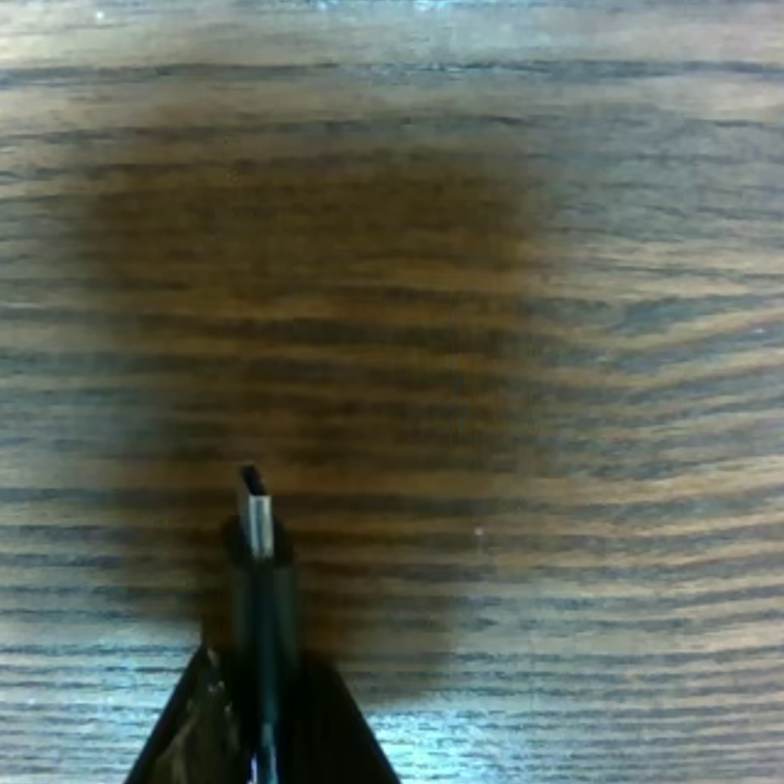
the depth at the charger near (262, 611)?
A: 140 millimetres
B: 88 millimetres
B
how much do we translate the arm in the plane perpendicular to the gripper's axis to target the charger near (262, 611)
left 2 millimetres / up 13 millimetres
